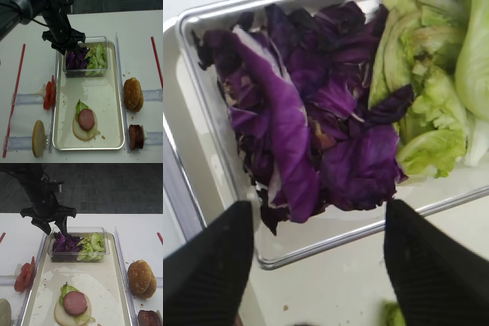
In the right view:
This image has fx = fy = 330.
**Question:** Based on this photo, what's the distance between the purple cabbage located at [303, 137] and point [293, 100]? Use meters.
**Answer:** approx 0.020 m

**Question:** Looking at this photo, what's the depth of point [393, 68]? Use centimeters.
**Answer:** Roughly 19.8 cm.

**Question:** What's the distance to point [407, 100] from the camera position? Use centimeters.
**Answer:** About 19.9 cm from the camera.

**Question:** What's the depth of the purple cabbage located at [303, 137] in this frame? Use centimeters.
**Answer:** Looks like 17.6 cm.

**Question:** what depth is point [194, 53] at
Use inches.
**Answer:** Its depth is about 6.1 in.

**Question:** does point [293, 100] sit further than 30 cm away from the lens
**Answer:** no

